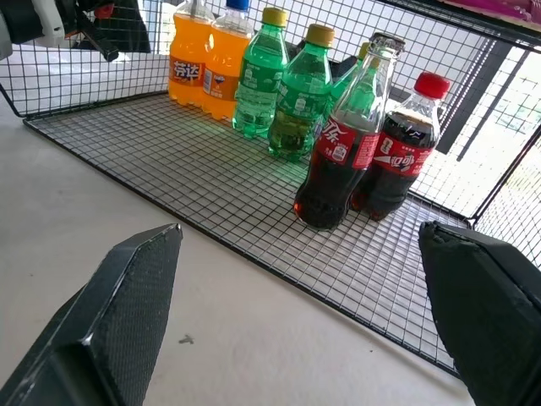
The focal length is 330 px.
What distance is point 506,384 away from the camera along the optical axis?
0.064 metres

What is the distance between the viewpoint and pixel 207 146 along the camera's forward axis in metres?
0.415

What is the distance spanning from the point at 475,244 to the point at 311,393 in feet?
0.539

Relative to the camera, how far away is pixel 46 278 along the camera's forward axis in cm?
21.9

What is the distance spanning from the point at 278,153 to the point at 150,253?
36.2 centimetres

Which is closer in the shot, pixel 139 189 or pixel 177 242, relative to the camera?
pixel 177 242

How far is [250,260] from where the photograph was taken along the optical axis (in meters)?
0.278

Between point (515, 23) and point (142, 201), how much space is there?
0.974 feet

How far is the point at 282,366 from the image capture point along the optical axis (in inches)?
8.24

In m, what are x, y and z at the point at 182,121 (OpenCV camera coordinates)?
(-0.116, -0.109, 0.452)

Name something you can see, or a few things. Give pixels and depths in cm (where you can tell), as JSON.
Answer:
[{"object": "glass bottle", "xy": [342, 139]}, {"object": "plastic cola bottle", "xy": [404, 148], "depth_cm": 32.4}]

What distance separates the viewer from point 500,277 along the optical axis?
0.219 feet

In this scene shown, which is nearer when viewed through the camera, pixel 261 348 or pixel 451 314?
pixel 451 314

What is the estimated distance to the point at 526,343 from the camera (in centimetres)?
6.1

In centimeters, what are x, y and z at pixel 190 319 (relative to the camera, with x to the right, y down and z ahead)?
(-5.1, 7.9, 22.1)

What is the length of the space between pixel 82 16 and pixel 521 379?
1.234ft

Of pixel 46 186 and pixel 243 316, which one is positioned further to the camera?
pixel 46 186

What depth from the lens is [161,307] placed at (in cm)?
8.6
